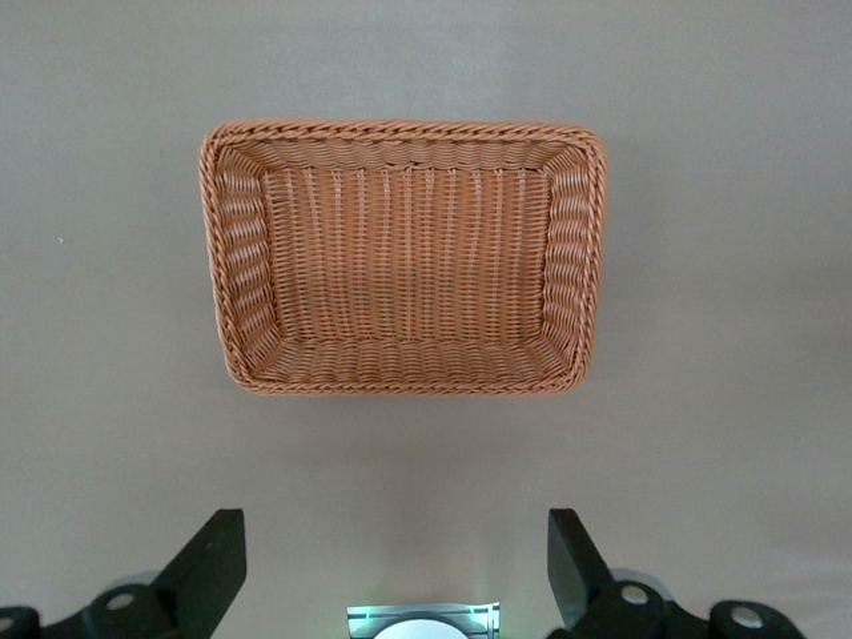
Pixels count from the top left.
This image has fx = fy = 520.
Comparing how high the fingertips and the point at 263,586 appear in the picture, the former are higher.
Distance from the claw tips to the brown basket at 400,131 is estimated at 34 cm.
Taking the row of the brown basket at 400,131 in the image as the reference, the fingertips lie below it.
